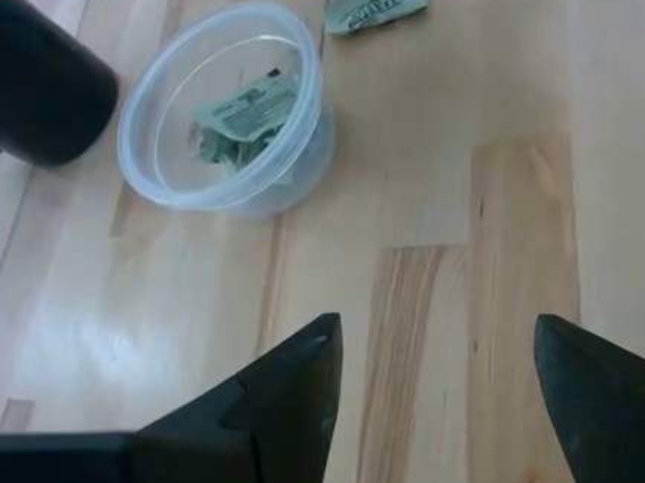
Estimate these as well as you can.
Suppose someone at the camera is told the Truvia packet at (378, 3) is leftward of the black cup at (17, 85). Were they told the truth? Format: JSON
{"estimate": "no"}

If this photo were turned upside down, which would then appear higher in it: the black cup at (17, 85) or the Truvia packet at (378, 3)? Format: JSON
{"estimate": "the black cup"}

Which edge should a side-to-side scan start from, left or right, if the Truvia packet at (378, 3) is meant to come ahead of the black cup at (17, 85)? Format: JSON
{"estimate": "right"}

